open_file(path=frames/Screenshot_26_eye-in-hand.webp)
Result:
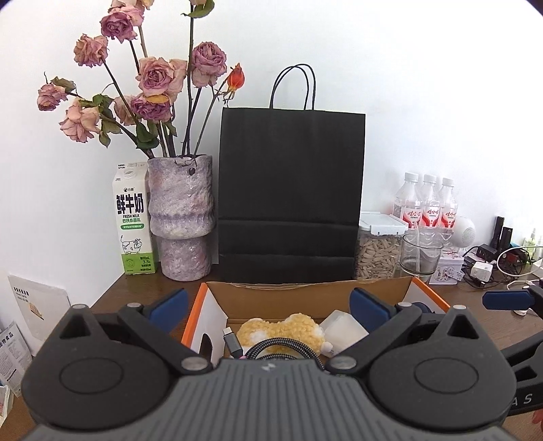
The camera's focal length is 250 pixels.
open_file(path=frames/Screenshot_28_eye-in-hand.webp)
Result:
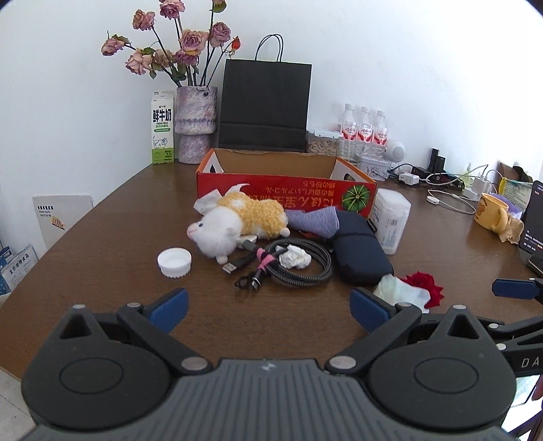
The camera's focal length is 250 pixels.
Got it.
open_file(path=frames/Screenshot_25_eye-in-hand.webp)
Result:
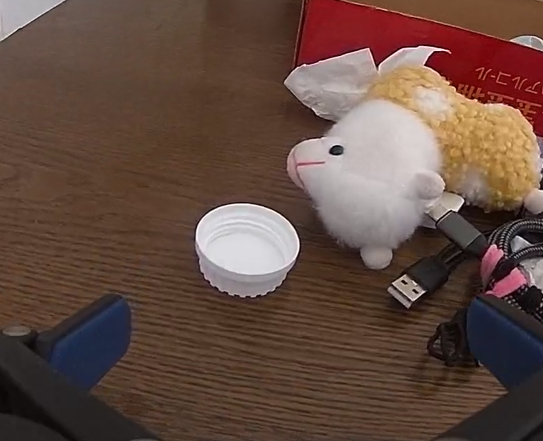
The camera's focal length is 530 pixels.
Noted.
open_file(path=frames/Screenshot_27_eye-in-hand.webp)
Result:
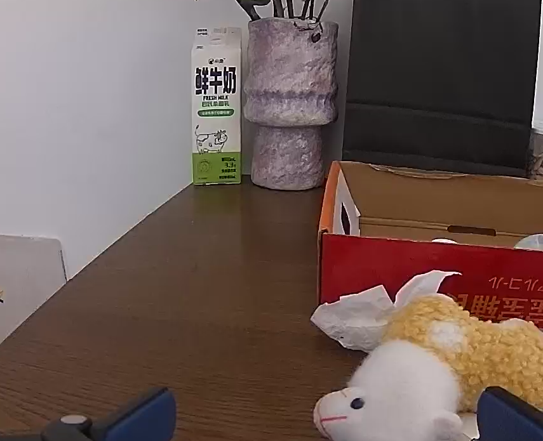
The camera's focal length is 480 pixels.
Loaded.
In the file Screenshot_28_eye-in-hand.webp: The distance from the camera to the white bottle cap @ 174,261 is 10.9 in.
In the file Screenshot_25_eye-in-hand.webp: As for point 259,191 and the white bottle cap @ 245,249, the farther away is point 259,191.
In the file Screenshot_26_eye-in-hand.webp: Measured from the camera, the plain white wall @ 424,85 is 18.3 in away.
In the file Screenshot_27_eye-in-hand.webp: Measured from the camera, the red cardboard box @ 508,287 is 11.6 in away.
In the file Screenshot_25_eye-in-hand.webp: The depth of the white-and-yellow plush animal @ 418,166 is 8.4 in.
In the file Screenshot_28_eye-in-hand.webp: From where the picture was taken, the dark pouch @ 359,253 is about 11.7 in away.
